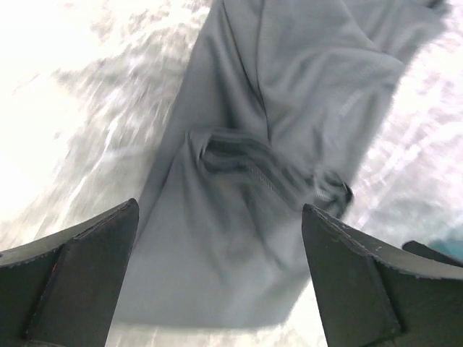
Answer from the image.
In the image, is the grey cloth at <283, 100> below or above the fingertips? above
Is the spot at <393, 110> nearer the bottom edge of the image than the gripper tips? nope
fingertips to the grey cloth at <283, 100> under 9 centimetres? nope
